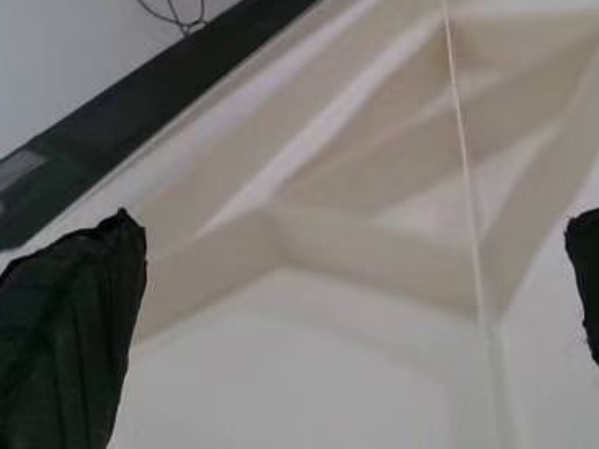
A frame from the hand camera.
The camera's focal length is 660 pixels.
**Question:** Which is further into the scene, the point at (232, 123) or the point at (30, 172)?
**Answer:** the point at (30, 172)

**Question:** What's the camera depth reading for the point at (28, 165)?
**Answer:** 660 mm

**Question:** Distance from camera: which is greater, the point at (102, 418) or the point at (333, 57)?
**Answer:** the point at (333, 57)

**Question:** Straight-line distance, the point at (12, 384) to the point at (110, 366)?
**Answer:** 26 mm

